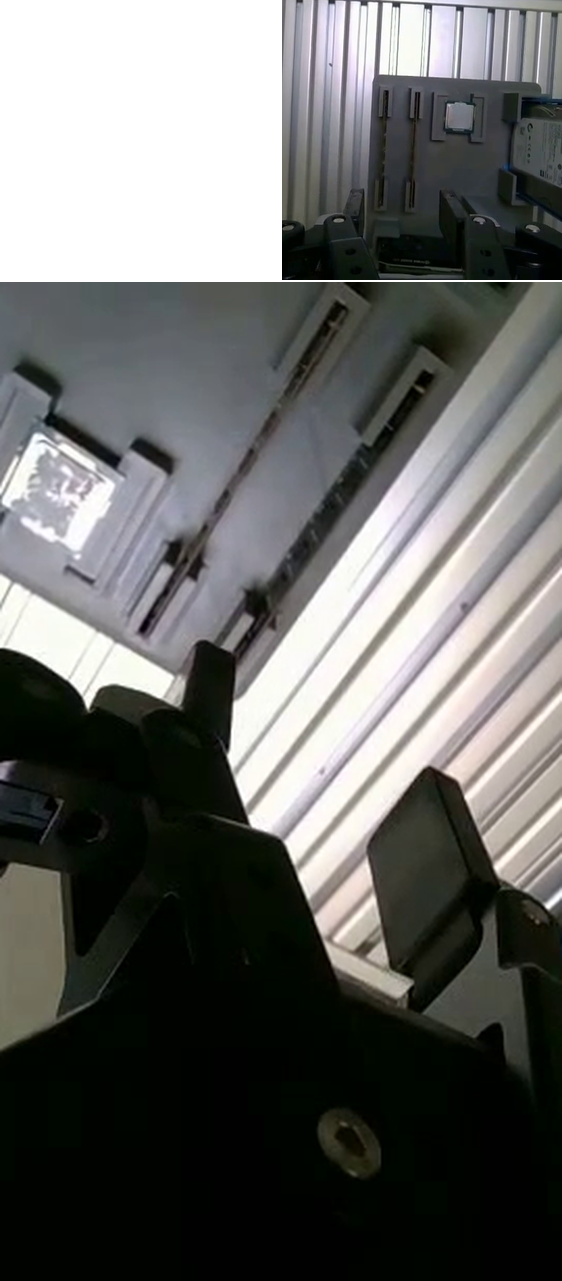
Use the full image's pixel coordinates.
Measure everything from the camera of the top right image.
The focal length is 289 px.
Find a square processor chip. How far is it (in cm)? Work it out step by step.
Position in the image: (459, 118)
Edge pixels: (458, 132), (461, 102)
Apparent size = √((461 − 458)² + (132 − 102)²) = 30 px
Physical size ≈ 3.6 cm
Distance from the camera = focal length × physical size / apparent size = 289 × 3.6 / 30 = 34.7 cm
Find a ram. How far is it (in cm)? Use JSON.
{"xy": [413, 149], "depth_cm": 34.8}
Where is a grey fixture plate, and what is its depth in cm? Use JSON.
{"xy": [468, 163], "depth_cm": 35.2}
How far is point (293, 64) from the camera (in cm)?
35.6
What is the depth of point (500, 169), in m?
0.349
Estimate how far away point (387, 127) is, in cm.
35.0
